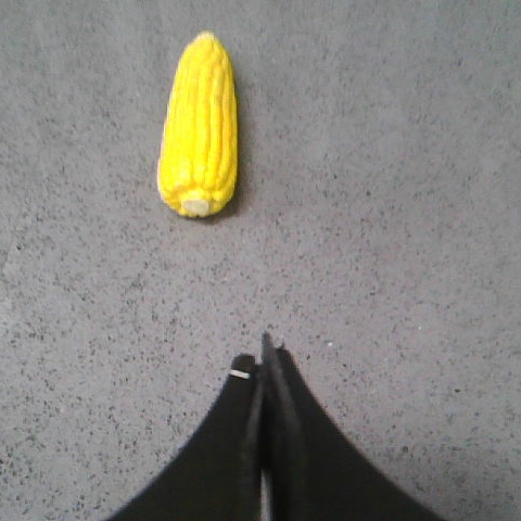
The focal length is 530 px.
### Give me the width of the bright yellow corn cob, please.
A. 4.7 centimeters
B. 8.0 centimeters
A

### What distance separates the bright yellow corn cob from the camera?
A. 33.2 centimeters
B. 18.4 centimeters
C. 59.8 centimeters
A

